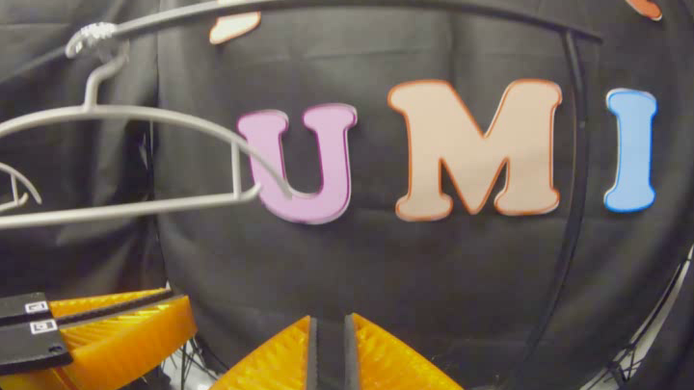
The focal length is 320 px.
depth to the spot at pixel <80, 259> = 53.6 centimeters
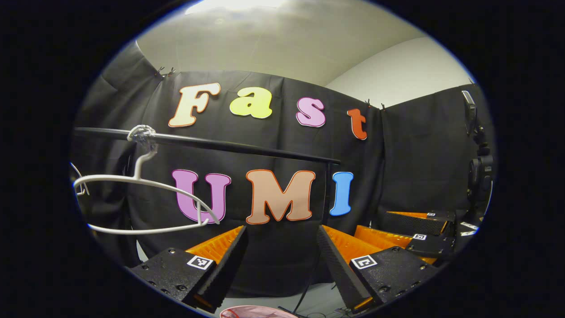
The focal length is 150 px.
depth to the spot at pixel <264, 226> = 58.0 centimeters
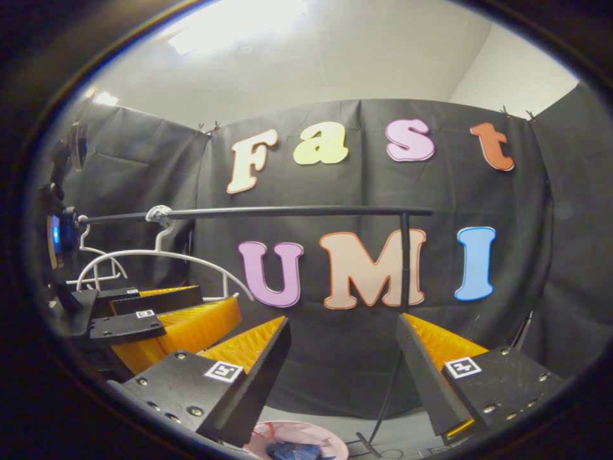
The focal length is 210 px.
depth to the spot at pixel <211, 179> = 103.1 centimeters
